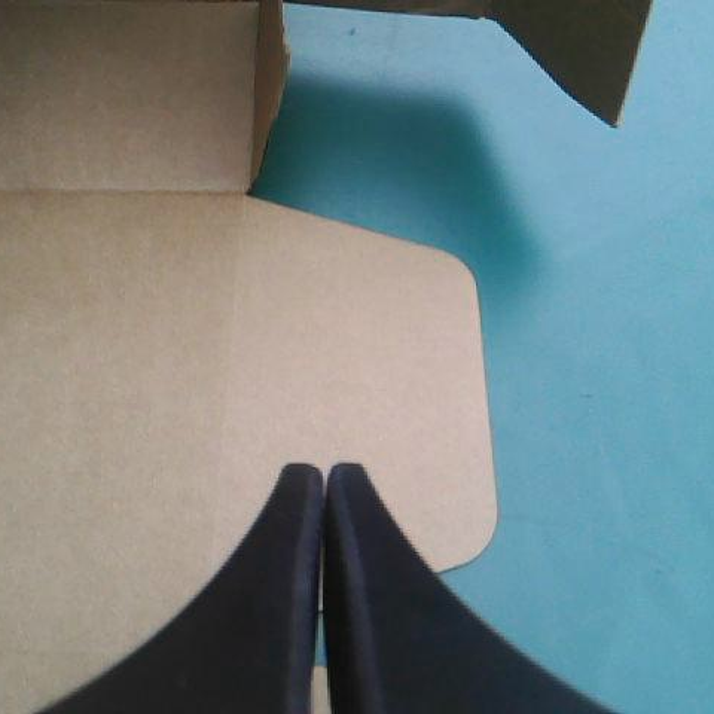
jaw tips to the flat lid located at 64,374 forward along the gripper's pointing direction: 153 mm
the flat lid located at 64,374 L/R of the jaws: left
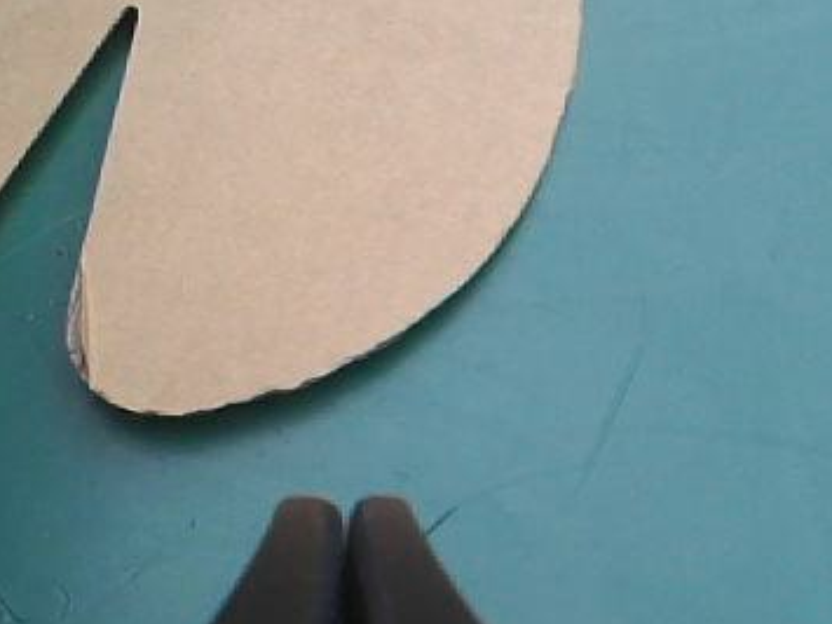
jaw tips to the narrow cut located at 125,31 forward along the gripper's pointing direction: 158 mm
the narrow cut located at 125,31 L/R of the jaws: left
